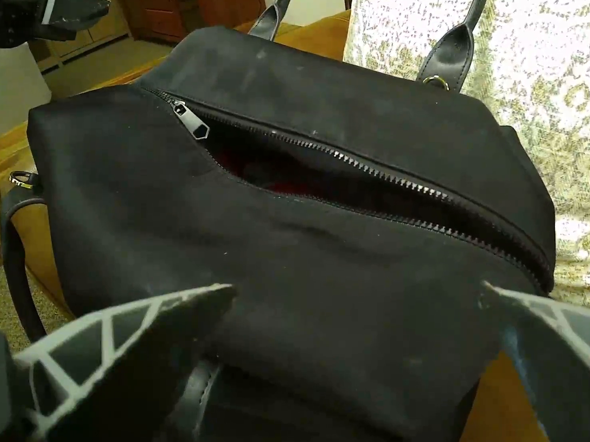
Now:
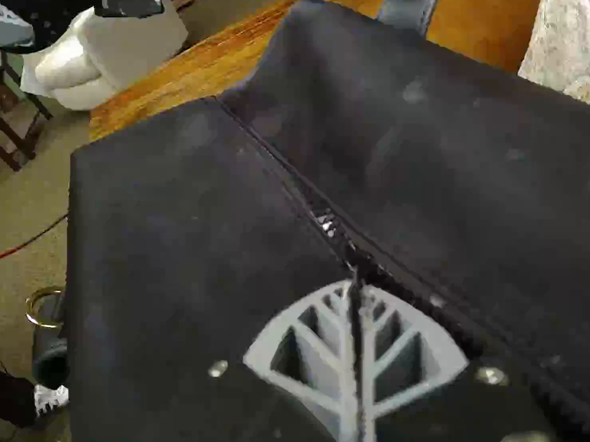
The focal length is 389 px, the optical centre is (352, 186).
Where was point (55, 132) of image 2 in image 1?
out of view
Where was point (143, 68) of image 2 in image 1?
[4, 129]
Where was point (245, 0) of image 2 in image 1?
[113, 66]
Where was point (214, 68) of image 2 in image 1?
hidden
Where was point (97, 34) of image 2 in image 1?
out of view
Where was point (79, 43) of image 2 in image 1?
out of view
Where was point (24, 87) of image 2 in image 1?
out of view
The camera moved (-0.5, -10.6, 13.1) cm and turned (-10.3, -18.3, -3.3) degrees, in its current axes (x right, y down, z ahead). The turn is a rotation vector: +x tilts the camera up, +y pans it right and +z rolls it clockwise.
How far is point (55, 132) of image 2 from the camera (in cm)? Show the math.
Same point in image 1: out of view, so can't triangulate
Depth by eye ≈ 254.4 cm
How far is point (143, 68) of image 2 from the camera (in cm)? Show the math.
Same point in image 1: (4, 129)
Lens distortion: too large to triangulate
Depth by eye ≈ 226.1 cm
